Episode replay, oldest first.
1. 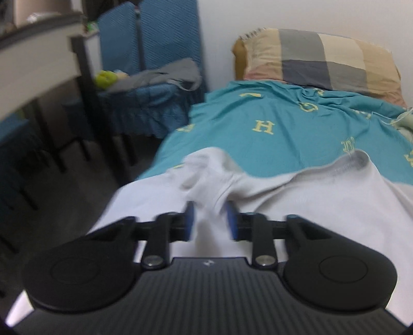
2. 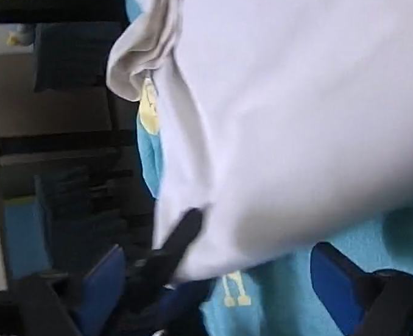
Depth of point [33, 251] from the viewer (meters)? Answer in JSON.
{"result_m": 1.964}
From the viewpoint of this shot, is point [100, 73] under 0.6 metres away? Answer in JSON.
{"result": false}
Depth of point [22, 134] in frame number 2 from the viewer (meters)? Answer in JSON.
{"result_m": 1.715}
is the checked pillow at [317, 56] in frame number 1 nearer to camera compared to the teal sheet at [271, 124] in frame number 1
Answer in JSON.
{"result": false}
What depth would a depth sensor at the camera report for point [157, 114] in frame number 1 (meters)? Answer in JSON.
{"result_m": 0.792}
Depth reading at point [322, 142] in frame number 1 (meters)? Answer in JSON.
{"result_m": 0.306}
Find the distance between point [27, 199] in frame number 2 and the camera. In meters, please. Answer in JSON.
{"result_m": 2.136}
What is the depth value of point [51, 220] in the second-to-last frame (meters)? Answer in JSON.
{"result_m": 0.722}
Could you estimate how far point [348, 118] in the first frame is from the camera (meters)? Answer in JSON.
{"result_m": 0.364}
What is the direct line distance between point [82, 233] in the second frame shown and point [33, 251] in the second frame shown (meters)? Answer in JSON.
{"result_m": 0.672}
